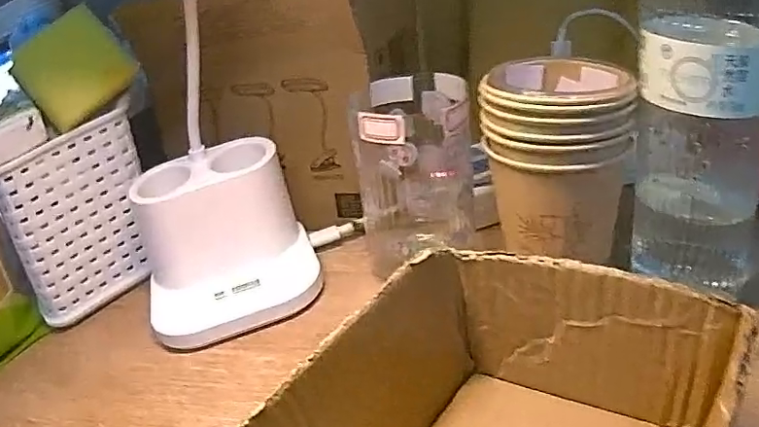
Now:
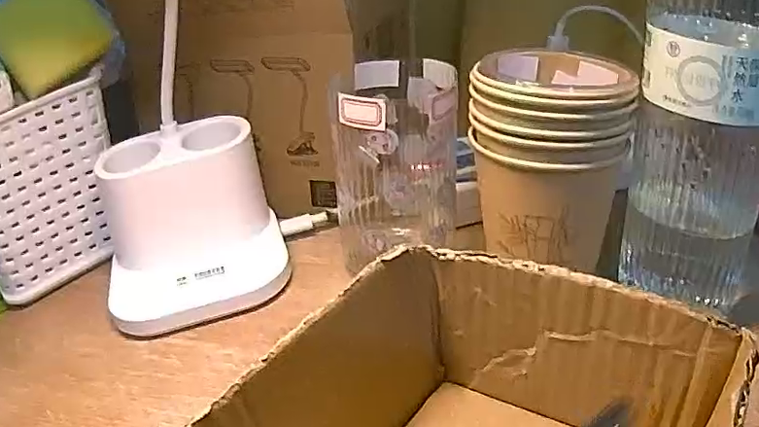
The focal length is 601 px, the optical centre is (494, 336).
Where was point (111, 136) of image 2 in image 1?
[141, 163]
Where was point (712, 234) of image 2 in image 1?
[716, 221]
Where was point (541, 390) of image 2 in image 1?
[563, 375]
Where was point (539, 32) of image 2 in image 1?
[542, 38]
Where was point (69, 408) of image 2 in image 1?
[120, 419]
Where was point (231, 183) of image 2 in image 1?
[261, 201]
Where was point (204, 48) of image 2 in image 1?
[225, 74]
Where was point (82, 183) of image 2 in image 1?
[116, 209]
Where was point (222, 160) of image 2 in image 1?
[250, 179]
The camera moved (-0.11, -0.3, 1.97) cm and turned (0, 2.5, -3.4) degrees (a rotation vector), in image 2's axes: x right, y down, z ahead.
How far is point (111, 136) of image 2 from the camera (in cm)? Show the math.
Same point in image 1: (141, 163)
Lens distortion: too large to triangulate
Depth by eye ≈ 29.7 cm
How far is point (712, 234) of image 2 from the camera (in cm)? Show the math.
Same point in image 1: (716, 221)
Lens distortion: too large to triangulate
Depth by eye ≈ 25.1 cm
